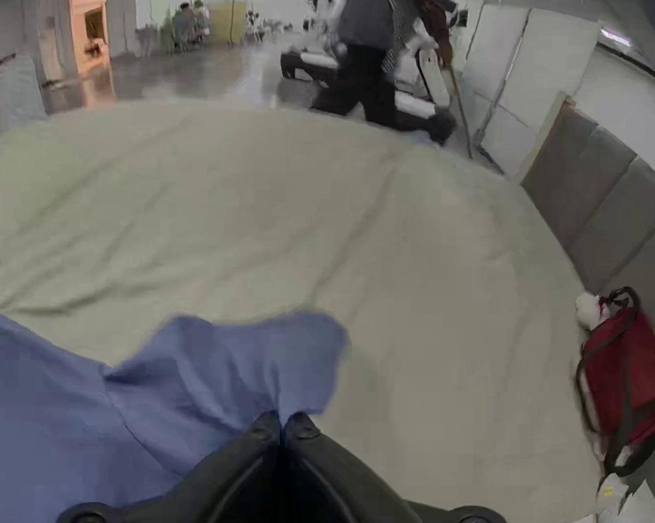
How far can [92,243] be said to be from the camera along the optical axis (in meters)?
0.266

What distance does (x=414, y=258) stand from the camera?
375 millimetres

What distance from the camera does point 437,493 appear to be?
0.180m

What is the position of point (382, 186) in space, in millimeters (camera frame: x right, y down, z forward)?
(101, -137, 493)

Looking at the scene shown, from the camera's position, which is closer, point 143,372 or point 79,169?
point 143,372

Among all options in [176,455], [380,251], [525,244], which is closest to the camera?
[176,455]

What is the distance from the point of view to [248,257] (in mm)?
307

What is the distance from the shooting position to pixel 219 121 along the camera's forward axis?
0.577 metres

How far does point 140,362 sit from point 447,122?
240.1 cm

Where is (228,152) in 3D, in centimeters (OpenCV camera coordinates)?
(-17.5, -20.9, 47.1)

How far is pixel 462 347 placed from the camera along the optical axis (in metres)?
0.294

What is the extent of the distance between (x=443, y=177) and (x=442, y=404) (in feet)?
1.718

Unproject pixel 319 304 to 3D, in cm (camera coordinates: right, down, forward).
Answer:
(-0.8, 4.5, 28.6)

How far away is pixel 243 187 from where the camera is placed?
39.7 centimetres

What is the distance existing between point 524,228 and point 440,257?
14.33 inches

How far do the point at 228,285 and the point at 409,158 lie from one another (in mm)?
553

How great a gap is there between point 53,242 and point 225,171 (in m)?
0.289

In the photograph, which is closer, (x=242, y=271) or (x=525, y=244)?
(x=242, y=271)

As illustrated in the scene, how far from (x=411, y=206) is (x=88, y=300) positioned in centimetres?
49.0

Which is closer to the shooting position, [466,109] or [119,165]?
[119,165]

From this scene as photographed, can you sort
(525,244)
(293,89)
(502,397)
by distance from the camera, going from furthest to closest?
1. (293,89)
2. (525,244)
3. (502,397)

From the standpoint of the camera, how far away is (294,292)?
0.288m

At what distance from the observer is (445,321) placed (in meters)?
0.313
